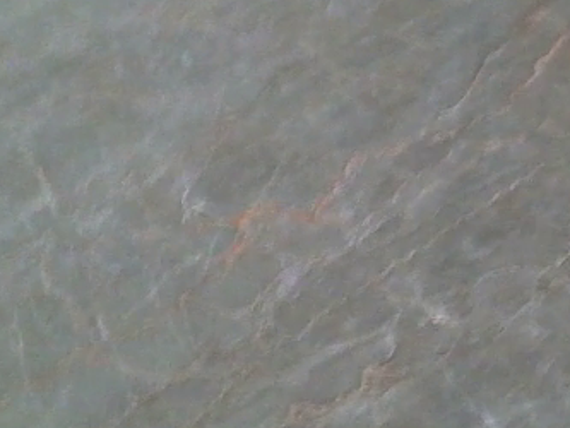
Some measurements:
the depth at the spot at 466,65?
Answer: 29.4 centimetres
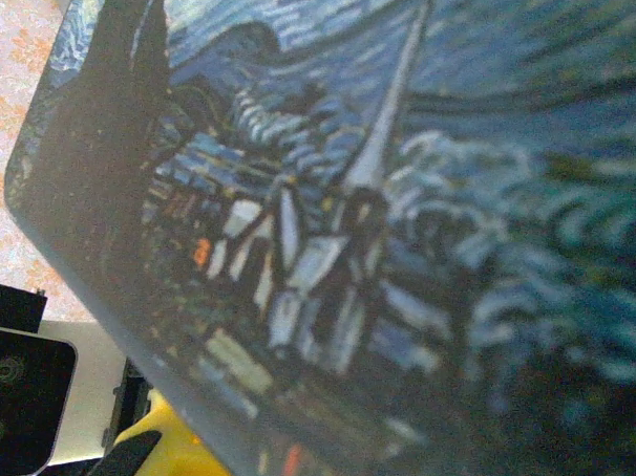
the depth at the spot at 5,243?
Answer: 56.5 centimetres
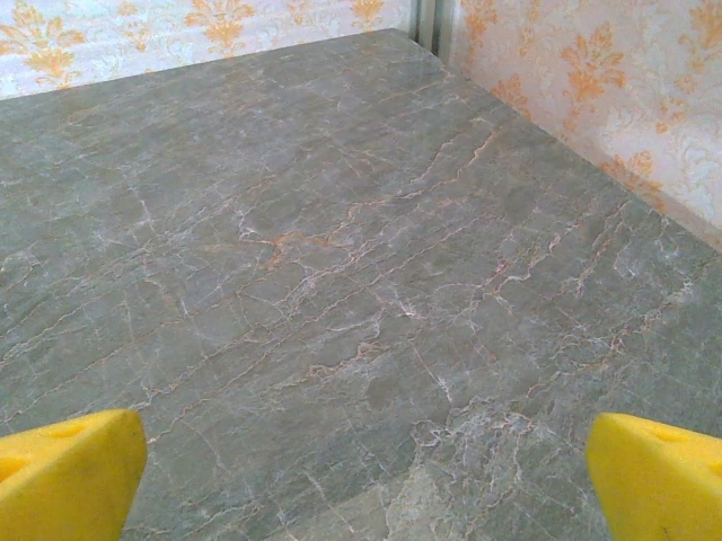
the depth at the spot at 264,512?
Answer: 14.9 centimetres
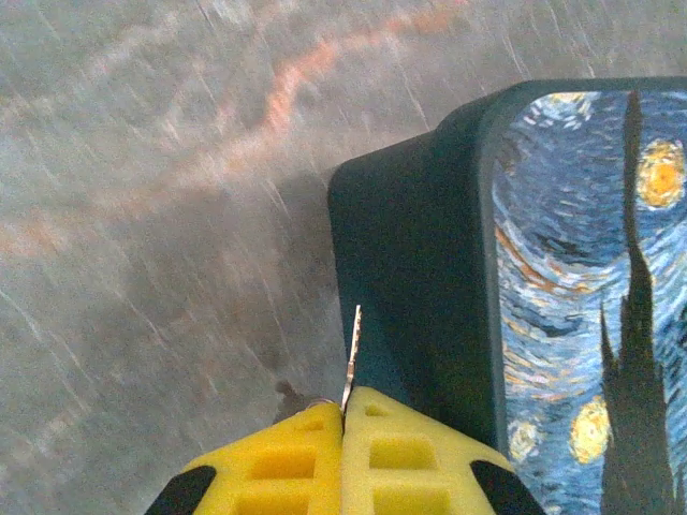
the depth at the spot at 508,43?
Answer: 15.0 centimetres
